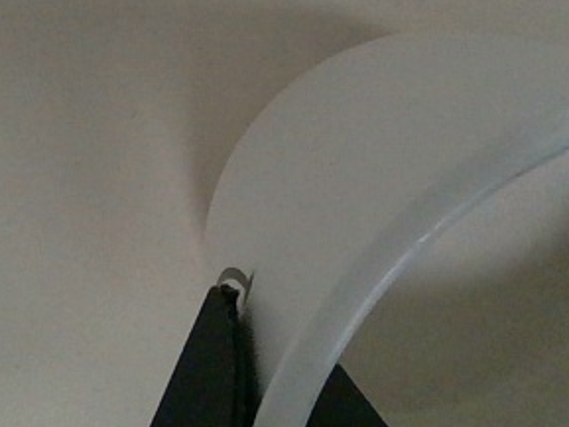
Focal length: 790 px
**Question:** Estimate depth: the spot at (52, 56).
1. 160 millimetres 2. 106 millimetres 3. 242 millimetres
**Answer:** 1

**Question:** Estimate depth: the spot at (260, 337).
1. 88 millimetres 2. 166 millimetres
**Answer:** 1

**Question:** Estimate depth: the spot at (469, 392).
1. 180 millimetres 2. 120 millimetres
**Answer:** 1

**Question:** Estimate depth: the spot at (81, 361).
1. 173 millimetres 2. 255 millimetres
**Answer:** 1

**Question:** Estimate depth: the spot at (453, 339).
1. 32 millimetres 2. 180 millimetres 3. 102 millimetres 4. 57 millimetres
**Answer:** 2

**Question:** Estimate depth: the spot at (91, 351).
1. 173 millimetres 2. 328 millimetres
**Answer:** 1

